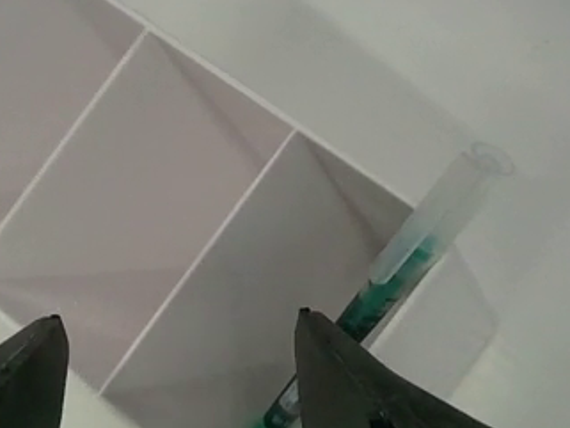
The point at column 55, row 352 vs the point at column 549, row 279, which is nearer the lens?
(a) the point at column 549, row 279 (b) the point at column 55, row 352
b
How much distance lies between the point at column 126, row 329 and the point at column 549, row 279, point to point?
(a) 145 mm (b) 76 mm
a
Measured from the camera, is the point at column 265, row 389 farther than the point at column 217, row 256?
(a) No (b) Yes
b
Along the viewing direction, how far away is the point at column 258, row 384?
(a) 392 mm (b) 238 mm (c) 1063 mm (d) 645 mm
b
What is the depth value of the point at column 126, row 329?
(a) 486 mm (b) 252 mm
b
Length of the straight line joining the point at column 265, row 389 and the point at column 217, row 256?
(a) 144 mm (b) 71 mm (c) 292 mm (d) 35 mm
b
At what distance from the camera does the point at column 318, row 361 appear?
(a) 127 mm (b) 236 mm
a
